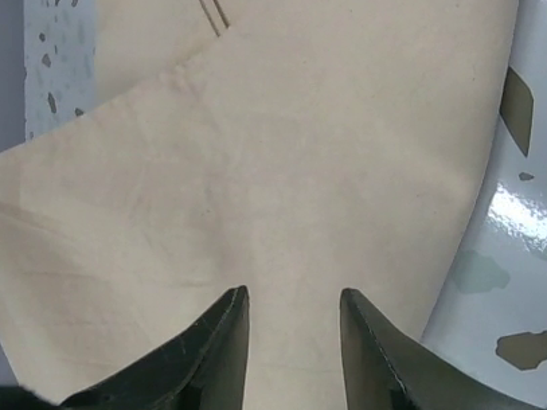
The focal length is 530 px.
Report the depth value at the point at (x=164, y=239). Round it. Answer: 30 cm.
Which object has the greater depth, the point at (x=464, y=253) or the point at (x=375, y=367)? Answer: The point at (x=464, y=253).
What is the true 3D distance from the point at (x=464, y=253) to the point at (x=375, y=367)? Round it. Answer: 13 cm.
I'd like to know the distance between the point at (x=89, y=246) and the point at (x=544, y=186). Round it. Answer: 24 cm.
